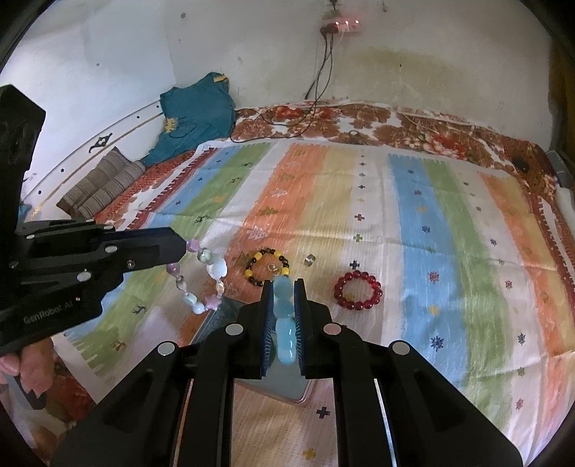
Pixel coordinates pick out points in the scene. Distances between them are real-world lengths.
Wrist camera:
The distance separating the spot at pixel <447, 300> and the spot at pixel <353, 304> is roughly 6.4 in.
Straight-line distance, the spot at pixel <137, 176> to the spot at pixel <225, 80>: 26.9 in.
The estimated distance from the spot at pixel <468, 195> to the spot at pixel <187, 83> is 57.7 in.
